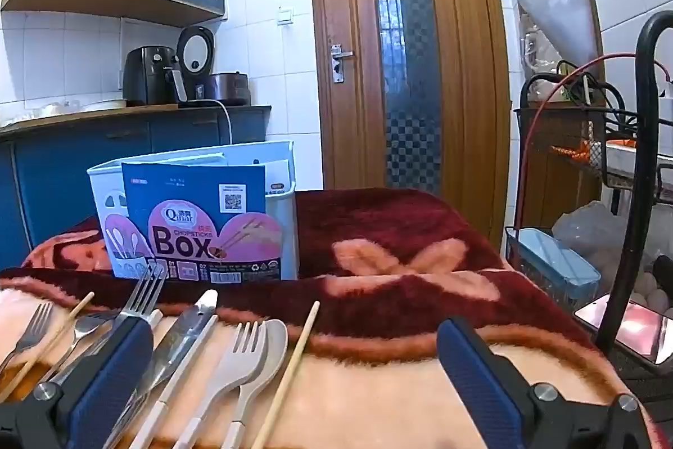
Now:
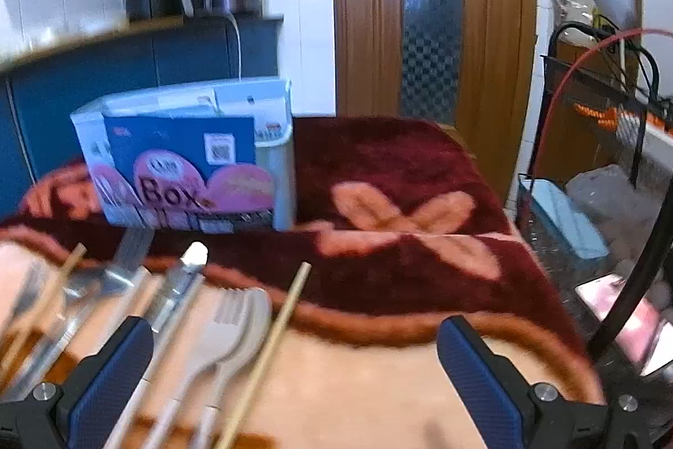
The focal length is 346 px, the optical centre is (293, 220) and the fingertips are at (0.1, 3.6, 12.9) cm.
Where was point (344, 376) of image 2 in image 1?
[367, 390]
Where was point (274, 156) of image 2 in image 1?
[282, 207]
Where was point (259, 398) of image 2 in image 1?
[283, 415]
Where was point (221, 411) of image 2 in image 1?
[246, 426]
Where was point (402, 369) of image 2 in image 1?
[423, 379]
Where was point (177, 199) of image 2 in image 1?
[189, 249]
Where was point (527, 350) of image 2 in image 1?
[537, 350]
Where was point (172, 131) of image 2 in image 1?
[189, 181]
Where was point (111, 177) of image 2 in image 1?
[124, 228]
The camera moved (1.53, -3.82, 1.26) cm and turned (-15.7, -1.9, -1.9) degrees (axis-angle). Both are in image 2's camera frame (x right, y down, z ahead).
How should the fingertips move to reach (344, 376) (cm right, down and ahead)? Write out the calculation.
Same point in image 1: (367, 390)
Lens distortion: large, but it mostly cancels out here
With the camera's turn undone = (367, 390) rotated by (15.7, 1.9, 1.9) degrees = (368, 287)
Shift in y = 287 - 376 = -89 px
Pixels from centre = 287 - 220 = 67 px
Depth = (focal length * move down - pixels from centre * move ahead) / shift = (346 * (-3.82) - 67 * 1.26) / (-89) = (-1321.72 - 84.42) / (-89) = -1406.14 / (-89) = 15.8 cm
Right of the camera ~ 2.5 cm
Down from the camera ~ 7.7 cm
From the fingertips = (right, down, depth) - fingertips = (2.5, 7.7, 15.8) - (0.1, 3.6, 12.9) = (2.4, 4.1, 2.9) cm
Between the fingers? no
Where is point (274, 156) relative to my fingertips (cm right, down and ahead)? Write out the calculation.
Same point in image 1: (282, 207)
Lens distortion: small
With the camera's turn undone = (282, 207) rotated by (15.7, 1.9, 1.9) degrees = (295, 108)
Shift in y = 108 - 156 = -48 px
Pixels from centre = 108 - 220 = -112 px
Depth = (focal length * move down - pixels from centre * move ahead) / shift = (346 * (-3.82) - (-112) * 1.26) / (-48) = (-1321.72 - (-141.12)) / (-48) = -1180.6 / (-48) = 24.6 cm
Right of the camera = (x - centre x) * depth / focal length = (274 - 293) * 24.6 / 346 = -1.4 cm
Down from the camera = (y - centre y) * depth / focal length = (156 - 220) * 24.6 / 346 = -4.6 cm
From the fingertips = (right, down, depth) - fingertips = (-1.4, -4.6, 24.6) - (0.1, 3.6, 12.9) = (-1.5, -8.2, 11.7) cm
Between the fingers? no
